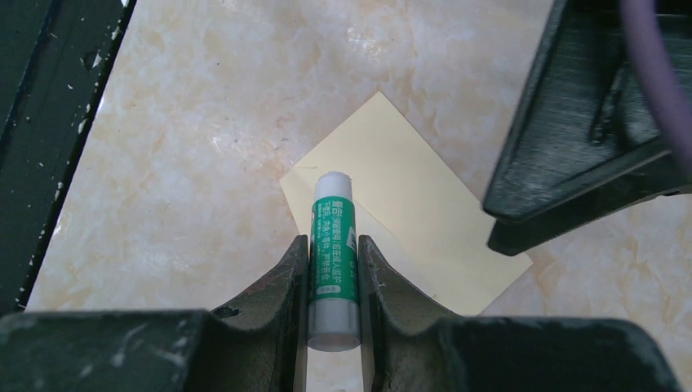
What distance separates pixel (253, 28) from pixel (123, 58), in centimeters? 12.7 centimeters
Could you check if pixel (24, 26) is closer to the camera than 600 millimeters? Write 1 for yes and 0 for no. 1
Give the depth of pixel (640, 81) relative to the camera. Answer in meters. 0.092 meters
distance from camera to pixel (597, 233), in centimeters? 34.0 centimeters
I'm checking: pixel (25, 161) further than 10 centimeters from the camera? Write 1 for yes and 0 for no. 1
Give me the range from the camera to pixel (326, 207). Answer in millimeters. 149 millimeters
